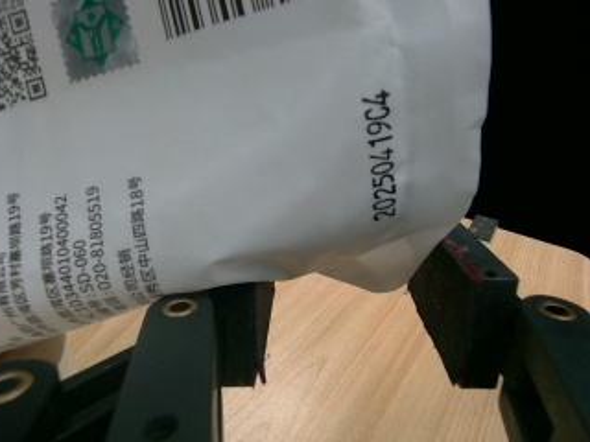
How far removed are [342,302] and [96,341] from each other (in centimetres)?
15.0

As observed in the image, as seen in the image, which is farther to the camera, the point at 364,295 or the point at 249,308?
the point at 364,295

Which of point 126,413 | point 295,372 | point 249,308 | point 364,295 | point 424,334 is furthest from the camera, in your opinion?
point 364,295

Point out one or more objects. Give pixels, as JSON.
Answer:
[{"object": "pouch", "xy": [190, 148]}]

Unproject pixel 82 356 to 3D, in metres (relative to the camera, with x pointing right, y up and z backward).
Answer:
(-0.116, -0.074, -0.221)

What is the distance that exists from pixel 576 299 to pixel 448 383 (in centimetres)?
13.9

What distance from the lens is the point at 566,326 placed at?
6.3 cm

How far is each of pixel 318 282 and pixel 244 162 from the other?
0.226 meters

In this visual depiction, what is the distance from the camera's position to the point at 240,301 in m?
0.074

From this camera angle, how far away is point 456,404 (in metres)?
0.201

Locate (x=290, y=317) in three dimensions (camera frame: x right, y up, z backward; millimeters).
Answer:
(-3, -61, -253)

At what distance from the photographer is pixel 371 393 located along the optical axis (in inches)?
8.10

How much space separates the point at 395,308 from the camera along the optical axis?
263 mm

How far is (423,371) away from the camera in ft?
0.717

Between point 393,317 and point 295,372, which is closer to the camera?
point 295,372

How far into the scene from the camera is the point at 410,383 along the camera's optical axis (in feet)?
0.692

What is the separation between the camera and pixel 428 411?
0.197 meters
